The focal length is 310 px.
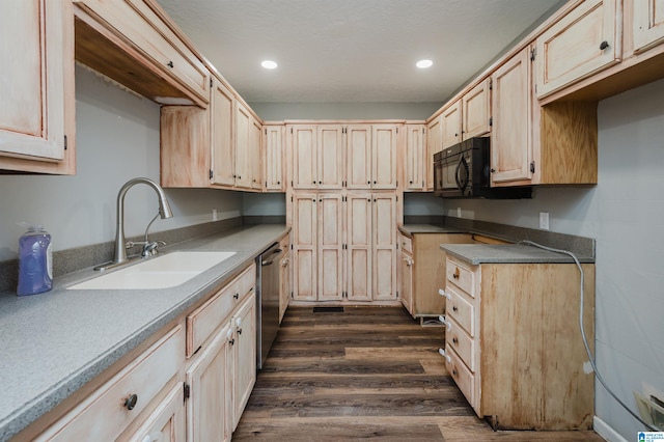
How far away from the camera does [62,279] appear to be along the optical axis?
4.25 feet

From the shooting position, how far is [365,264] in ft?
12.2

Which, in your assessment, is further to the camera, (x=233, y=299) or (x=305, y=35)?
(x=305, y=35)

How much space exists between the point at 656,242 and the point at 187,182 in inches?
103

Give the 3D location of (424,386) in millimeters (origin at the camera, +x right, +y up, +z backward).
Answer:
(637, -1136, -2109)

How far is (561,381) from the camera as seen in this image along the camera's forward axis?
1.71m

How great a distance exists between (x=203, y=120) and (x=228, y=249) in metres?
0.91

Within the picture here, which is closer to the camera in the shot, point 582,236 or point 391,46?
point 582,236

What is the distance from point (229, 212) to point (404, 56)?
2.46 m

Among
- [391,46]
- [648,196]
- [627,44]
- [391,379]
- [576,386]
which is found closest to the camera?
[627,44]

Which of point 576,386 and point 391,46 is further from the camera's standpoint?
point 391,46

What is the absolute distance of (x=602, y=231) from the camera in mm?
1671

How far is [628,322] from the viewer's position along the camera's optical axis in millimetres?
1531

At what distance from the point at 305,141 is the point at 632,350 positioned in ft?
10.6

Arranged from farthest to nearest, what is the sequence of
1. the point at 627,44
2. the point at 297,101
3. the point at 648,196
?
1. the point at 297,101
2. the point at 648,196
3. the point at 627,44

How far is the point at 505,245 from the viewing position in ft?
7.23

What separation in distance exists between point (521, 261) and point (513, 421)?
901 mm

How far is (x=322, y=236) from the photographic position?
372 cm

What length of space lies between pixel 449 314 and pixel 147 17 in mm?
2427

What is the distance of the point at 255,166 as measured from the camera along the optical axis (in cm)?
344

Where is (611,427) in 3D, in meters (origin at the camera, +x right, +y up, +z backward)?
(1.47, -1.09, -1.62)

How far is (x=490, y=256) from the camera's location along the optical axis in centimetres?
179

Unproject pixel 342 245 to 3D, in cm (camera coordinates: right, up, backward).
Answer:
(13, -29, -372)
